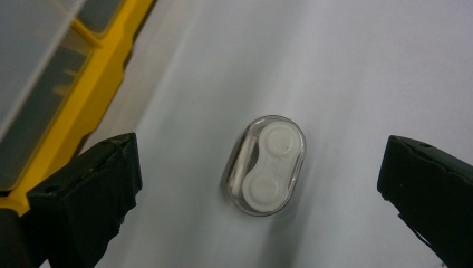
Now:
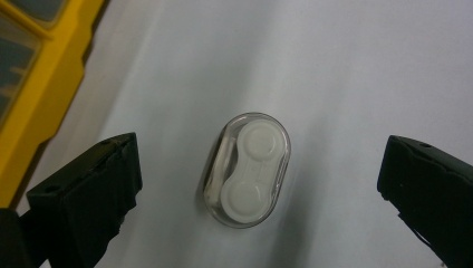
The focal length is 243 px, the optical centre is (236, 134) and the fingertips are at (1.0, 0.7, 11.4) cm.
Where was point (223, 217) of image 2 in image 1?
[245, 206]
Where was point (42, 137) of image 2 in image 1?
[86, 131]
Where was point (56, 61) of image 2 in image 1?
[103, 66]
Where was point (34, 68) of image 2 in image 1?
[84, 71]
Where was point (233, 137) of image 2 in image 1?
[255, 136]
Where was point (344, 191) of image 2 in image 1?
[352, 189]
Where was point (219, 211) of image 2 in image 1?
[241, 201]
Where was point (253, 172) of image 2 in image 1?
[272, 167]
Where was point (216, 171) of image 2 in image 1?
[239, 165]
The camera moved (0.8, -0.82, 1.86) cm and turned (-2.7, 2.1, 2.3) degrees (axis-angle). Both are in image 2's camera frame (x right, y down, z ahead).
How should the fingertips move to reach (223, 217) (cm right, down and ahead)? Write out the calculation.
In image 1: (245, 206)
Lens distortion: small
With the camera's turn undone = (245, 206) rotated by (2.7, -2.1, -2.3) degrees = (239, 193)
Parallax in y = 193 - 217 = -24 px
Pixels from centre = 193 - 134 = 59 px
Depth = (focal length · move down - pixels from centre · move ahead) / parallax = (243 · (-0.82) - 59 · 1.86) / (-24) = (-199.26 - 109.74) / (-24) = -309 / (-24) = 12.9 cm
Right of the camera = (x - centre x) · depth / focal length = (223 - 236) · 12.9 / 243 = -0.7 cm
Down from the camera = (y - centre y) · depth / focal length = (217 - 134) · 12.9 / 243 = 4.4 cm
Offset = (right, down, depth) - fingertips = (-0.7, 4.4, 12.9) - (1.0, 0.7, 11.4) = (-1.7, 3.7, 1.5) cm
Is that point where the fingertips would close? no
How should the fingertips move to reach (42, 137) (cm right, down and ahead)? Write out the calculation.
In image 1: (86, 131)
Lens distortion: small
With the camera's turn undone = (86, 131) rotated by (2.7, -2.1, -2.3) degrees = (73, 126)
Parallax in x = 73 - 42 = 31 px
Pixels from centre = 73 - 236 = -163 px
Depth = (focal length · move right - pixels from centre · move ahead) / parallax = (243 · 0.8 - (-163) · 1.86) / 31 = (194.4 - (-303.18)) / 31 = 497.58 / 31 = 16.1 cm
Right of the camera = (x - centre x) · depth / focal length = (42 - 236) · 16.1 / 243 = -12.9 cm
Down from the camera = (y - centre y) · depth / focal length = (137 - 134) · 16.1 / 243 = 0.2 cm
Offset = (right, down, depth) - fingertips = (-12.9, 0.2, 16.1) - (1.0, 0.7, 11.4) = (-13.9, -0.5, 4.7) cm
Is that point where the fingertips would close? no
